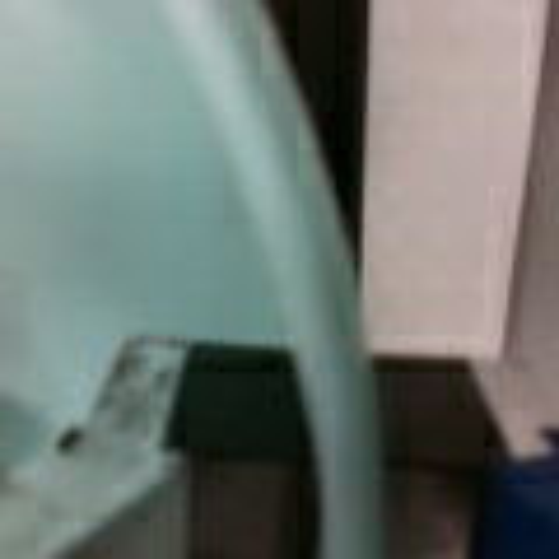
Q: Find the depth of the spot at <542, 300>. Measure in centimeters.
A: Approximately 12.8 centimeters.
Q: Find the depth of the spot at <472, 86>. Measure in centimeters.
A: Approximately 8.5 centimeters.
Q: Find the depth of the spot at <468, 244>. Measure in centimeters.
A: Approximately 9.2 centimeters.
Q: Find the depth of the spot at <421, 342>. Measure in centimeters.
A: Approximately 9.9 centimeters.
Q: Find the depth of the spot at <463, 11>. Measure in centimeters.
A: Approximately 8.2 centimeters.
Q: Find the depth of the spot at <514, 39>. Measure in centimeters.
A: Approximately 8.2 centimeters.
